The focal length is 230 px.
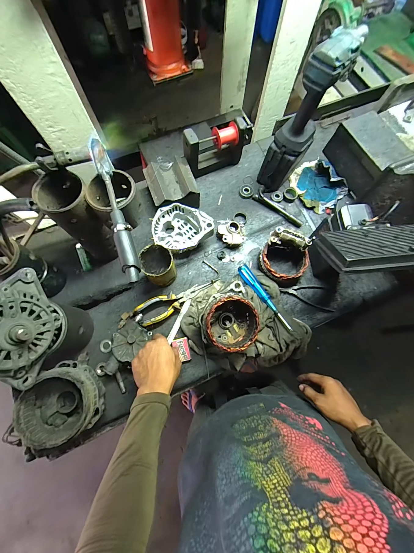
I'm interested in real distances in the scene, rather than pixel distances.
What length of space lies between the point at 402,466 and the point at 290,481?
262 millimetres

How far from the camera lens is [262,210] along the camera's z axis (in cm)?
67.3

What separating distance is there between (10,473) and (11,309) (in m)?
1.458

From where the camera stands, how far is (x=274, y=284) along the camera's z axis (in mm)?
566

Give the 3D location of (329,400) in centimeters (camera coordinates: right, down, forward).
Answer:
(25.8, 26.1, 48.0)

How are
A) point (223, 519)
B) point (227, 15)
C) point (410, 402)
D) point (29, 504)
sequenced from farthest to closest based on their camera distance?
1. point (410, 402)
2. point (29, 504)
3. point (227, 15)
4. point (223, 519)

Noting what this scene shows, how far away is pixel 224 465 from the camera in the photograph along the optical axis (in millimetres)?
303

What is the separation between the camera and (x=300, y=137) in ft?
1.771

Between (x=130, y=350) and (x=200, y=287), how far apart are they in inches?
8.81

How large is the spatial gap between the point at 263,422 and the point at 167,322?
0.997 feet

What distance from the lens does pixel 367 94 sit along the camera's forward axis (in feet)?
2.430

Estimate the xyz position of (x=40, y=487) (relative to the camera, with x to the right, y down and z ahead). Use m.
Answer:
(-0.868, 1.096, 1.189)

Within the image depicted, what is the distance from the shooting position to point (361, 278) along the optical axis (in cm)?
61.3

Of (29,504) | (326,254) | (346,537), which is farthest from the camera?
(29,504)

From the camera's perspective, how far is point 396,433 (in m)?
1.289

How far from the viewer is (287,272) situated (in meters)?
0.619

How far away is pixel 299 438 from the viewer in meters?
0.333

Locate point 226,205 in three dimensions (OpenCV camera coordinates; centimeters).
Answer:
(5.6, -21.1, 67.5)

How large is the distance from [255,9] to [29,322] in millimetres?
1159

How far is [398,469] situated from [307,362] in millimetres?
1108

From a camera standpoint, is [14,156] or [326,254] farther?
[14,156]

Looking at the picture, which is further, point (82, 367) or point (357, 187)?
point (357, 187)

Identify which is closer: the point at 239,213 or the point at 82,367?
the point at 82,367
